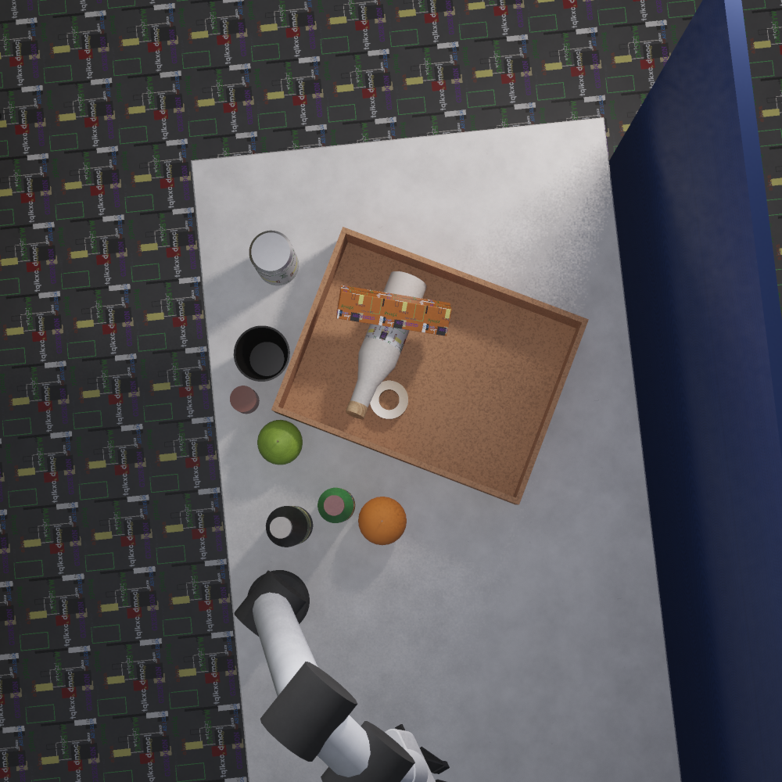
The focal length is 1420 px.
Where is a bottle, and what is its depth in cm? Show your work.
Pixel: (288, 525)
Edges: (289, 506), (289, 546)
Span in the image = 546 - 506 = 40 px
Actual span: about 5.7 cm
Depth = focal length * actual span / span in the image = 1420 * 5.7 / 40 = 202.3 cm
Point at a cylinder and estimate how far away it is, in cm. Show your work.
Pixel: (244, 399)
Edges: (231, 392), (257, 407)
Span in the image = sqrt((257 - 231)^2 + (407 - 392)^2) = 30 px
Actual span: about 4.6 cm
Depth = focal length * actual span / span in the image = 1420 * 4.6 / 30 = 217.7 cm
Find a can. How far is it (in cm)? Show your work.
Pixel: (274, 257)
Edges: (256, 269), (292, 246)
Span in the image = sqrt((292 - 256)^2 + (269 - 246)^2) = 43 px
Actual span: about 6.3 cm
Depth = focal length * actual span / span in the image = 1420 * 6.3 / 43 = 208.0 cm
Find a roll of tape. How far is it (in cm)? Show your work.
Pixel: (396, 410)
Edges: (381, 417), (398, 383)
Span in the image = sqrt((398 - 381)^2 + (417 - 383)^2) = 38 px
Actual span: about 5.9 cm
Depth = focal length * actual span / span in the image = 1420 * 5.9 / 38 = 220.5 cm
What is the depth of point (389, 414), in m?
2.196
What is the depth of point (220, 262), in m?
2.241
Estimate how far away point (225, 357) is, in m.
2.229
